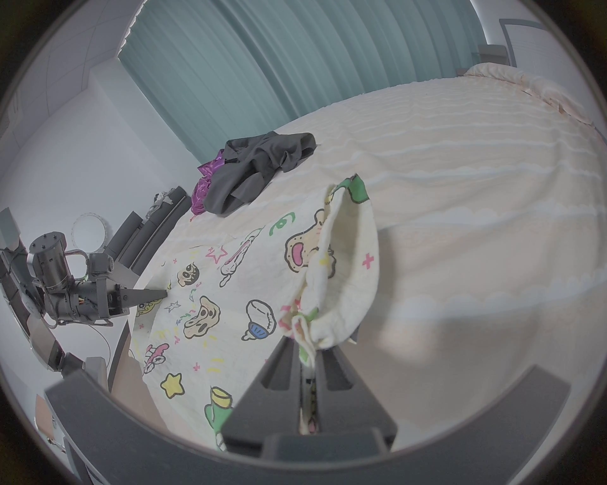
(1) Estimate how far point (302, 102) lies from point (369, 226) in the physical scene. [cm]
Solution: 157.9 cm
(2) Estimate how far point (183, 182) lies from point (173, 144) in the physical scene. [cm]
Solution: 54.8 cm
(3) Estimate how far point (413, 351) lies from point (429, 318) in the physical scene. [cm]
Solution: 2.2 cm
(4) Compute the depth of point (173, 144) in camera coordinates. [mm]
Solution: 1602 mm
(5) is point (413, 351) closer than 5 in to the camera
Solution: Yes
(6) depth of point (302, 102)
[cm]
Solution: 112.9 cm
